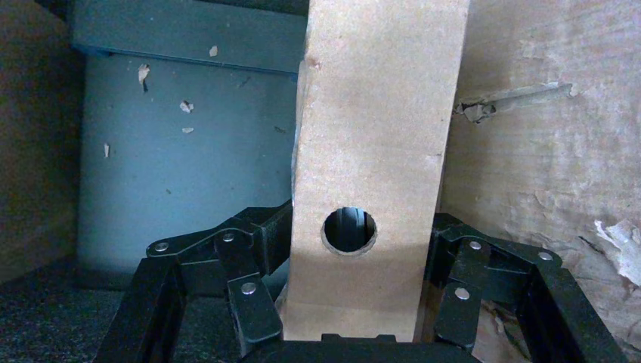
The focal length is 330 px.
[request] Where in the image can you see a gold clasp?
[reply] This photo doesn't show any gold clasp.
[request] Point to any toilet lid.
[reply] No toilet lid in view, so I can't say.
